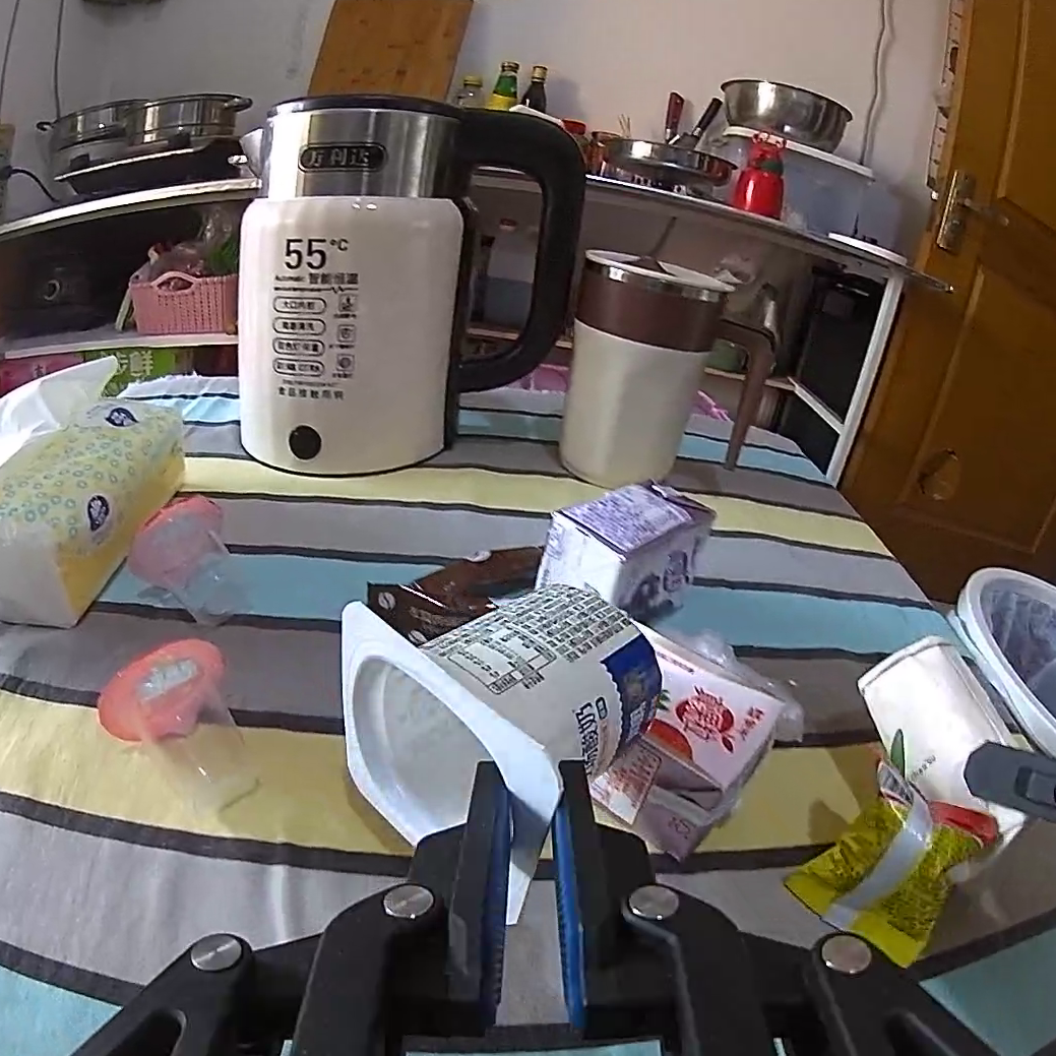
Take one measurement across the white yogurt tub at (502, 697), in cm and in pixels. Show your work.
Physical size ≈ 7.4 cm
Opposite edges: (390, 823), (549, 586)
Size in pixels = √((549 - 390)² + (823 - 586)²) = 285 px
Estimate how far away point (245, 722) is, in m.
0.199
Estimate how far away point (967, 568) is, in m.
1.307
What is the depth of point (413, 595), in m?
0.238
